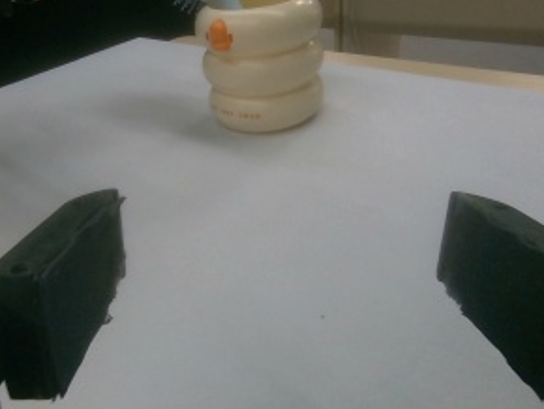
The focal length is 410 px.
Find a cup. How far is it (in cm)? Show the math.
Pixel: (265, 53)
Edges: (203, 60), (321, 60)
Apparent size = 321 − 203 = 118 px
Actual size ≈ 9.6 cm
Depth = focal length × actual size / apparent size = 410 × 9.6 / 118 = 33.4 cm
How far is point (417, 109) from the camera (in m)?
0.347
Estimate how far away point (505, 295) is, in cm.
7.6
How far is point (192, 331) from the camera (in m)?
0.192
